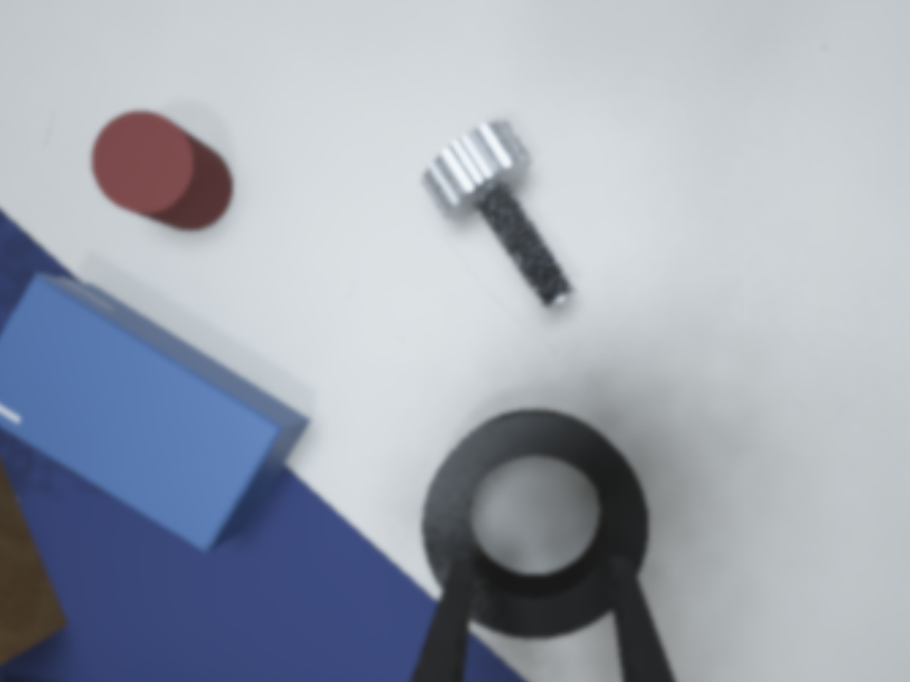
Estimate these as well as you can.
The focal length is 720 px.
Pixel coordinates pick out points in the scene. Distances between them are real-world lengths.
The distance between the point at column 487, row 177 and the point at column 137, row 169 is 7.5 cm.
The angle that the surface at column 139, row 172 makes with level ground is 0 deg.
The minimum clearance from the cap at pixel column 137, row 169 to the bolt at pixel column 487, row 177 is 4.7 cm.
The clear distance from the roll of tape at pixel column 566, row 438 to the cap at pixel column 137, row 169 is 7.9 cm.
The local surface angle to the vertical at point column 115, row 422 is 90 deg.
